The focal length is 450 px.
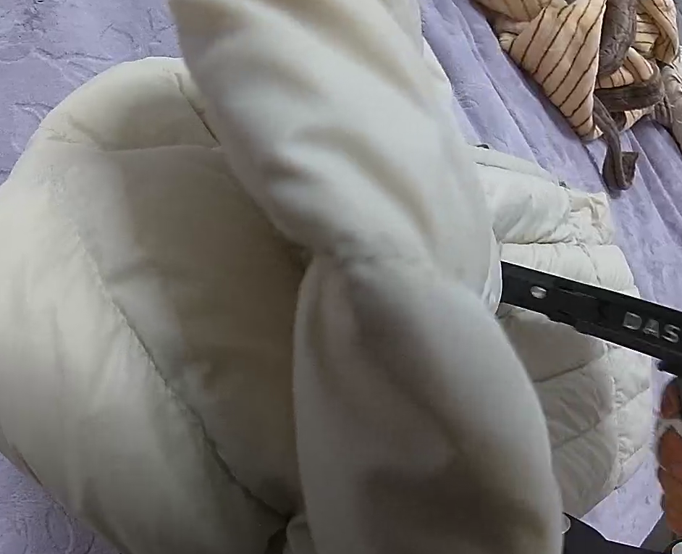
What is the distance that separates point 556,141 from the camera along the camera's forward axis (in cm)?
45.9

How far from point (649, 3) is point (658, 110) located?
217mm

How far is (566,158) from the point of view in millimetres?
464

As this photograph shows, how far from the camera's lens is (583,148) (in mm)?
500

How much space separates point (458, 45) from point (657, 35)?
472mm

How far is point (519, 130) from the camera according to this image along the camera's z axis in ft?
1.318

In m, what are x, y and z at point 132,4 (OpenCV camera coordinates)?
(-0.122, -0.152, 0.197)

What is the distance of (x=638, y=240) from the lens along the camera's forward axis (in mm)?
537

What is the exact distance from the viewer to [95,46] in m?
0.181

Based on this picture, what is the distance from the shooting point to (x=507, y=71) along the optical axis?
0.438m

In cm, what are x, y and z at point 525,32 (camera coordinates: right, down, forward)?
(19.3, -28.2, 41.9)

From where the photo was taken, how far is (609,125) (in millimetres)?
462

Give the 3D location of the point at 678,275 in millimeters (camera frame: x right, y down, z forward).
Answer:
(545, -16, 581)

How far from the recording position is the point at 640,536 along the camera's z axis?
39.9 centimetres

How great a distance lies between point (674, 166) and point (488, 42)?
1.624 ft

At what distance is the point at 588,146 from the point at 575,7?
19.7cm
